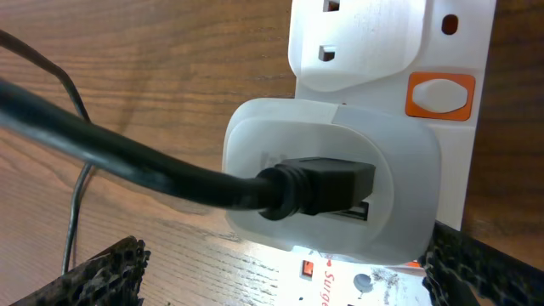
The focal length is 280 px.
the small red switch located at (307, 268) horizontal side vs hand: right
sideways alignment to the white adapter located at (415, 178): right by 4 cm
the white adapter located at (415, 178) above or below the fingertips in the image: above
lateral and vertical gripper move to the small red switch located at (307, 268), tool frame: right by 2 cm / down by 2 cm
